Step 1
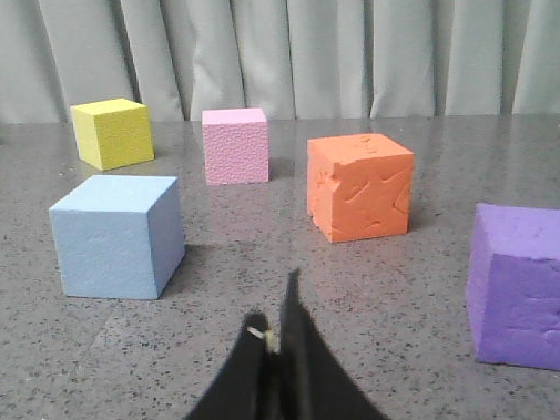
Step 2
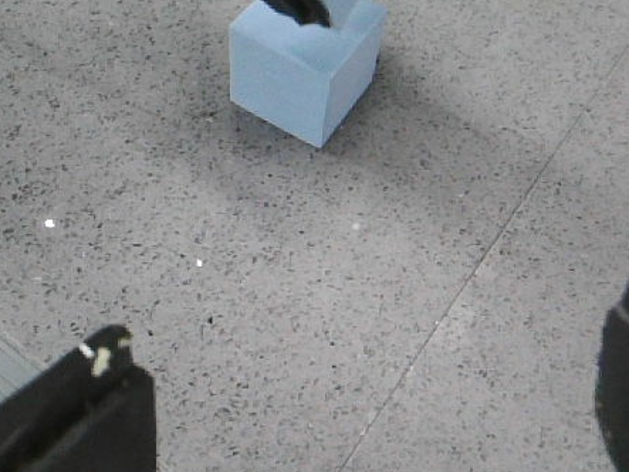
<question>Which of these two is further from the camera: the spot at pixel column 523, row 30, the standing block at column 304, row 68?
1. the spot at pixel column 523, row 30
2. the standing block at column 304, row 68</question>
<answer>1. the spot at pixel column 523, row 30</answer>
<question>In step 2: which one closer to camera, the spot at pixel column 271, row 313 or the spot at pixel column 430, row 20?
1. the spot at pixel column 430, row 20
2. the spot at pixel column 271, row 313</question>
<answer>2. the spot at pixel column 271, row 313</answer>
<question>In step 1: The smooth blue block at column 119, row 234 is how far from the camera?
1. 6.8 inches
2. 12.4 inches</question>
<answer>2. 12.4 inches</answer>
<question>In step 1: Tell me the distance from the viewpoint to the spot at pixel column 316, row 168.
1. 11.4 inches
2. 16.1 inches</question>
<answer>2. 16.1 inches</answer>
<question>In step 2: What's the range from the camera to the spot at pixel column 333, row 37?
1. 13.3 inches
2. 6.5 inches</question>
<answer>1. 13.3 inches</answer>
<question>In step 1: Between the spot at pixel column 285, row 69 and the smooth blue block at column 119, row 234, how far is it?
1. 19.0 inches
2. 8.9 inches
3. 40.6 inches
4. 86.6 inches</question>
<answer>1. 19.0 inches</answer>
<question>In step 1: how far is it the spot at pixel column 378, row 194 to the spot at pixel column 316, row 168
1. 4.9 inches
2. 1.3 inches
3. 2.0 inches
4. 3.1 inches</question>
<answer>3. 2.0 inches</answer>
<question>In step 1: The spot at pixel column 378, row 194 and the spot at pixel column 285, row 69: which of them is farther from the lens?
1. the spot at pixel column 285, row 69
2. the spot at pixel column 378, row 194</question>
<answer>1. the spot at pixel column 285, row 69</answer>
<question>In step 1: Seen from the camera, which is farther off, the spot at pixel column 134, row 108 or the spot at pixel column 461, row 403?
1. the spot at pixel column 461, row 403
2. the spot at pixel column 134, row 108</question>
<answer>2. the spot at pixel column 134, row 108</answer>
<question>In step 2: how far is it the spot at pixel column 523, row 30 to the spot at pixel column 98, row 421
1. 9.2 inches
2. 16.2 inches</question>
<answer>2. 16.2 inches</answer>
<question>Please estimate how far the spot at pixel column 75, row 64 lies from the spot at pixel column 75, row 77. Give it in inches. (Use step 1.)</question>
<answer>0.7 inches</answer>
